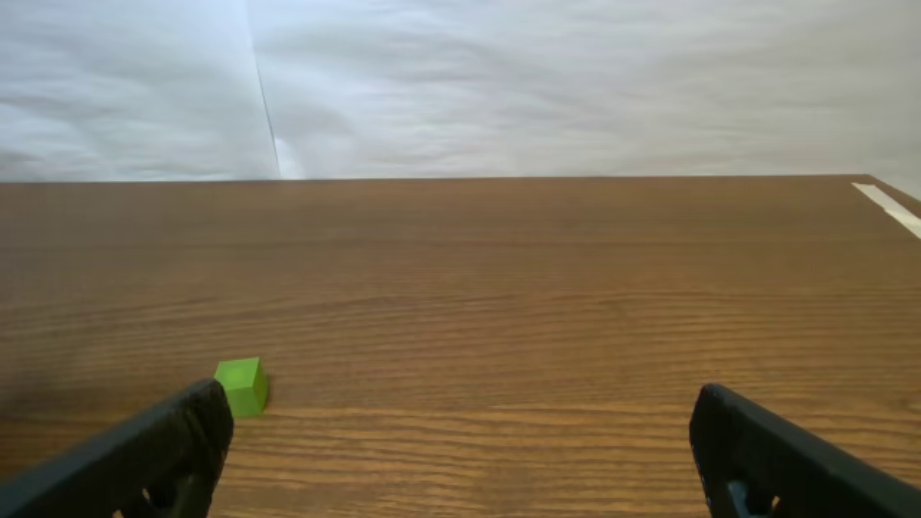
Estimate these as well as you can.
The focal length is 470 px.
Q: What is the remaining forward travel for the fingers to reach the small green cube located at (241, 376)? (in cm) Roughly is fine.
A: 13
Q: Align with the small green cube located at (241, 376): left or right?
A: left
